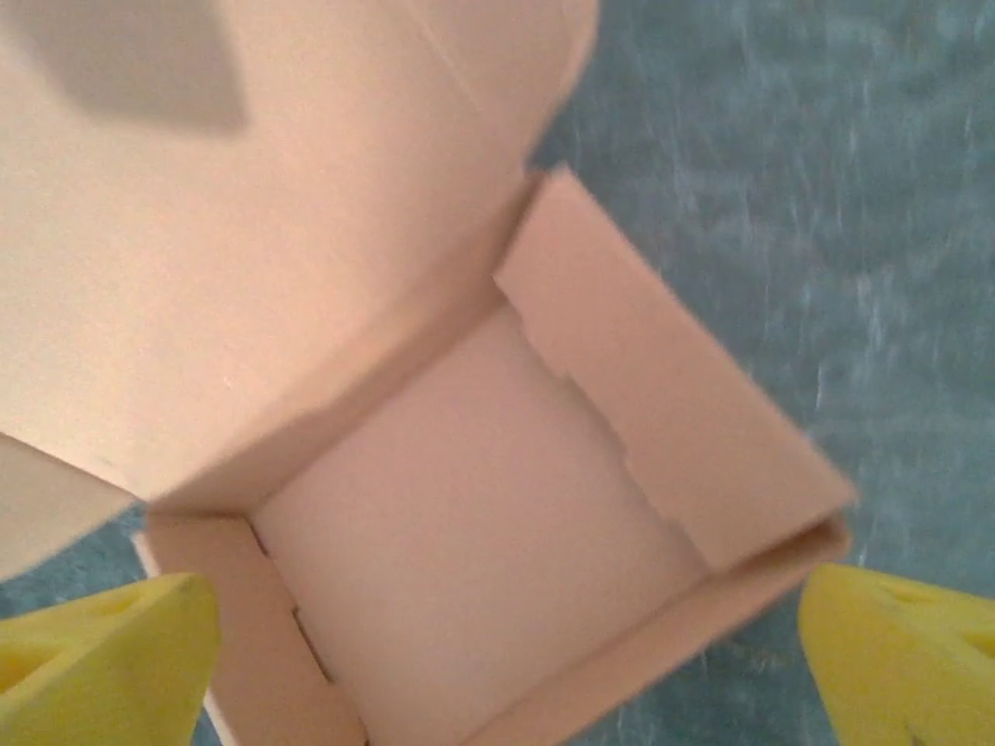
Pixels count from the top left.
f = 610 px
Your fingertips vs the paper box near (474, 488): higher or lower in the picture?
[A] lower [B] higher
A
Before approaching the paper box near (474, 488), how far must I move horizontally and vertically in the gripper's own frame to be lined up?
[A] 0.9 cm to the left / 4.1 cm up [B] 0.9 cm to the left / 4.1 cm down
B
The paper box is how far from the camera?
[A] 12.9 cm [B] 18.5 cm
B
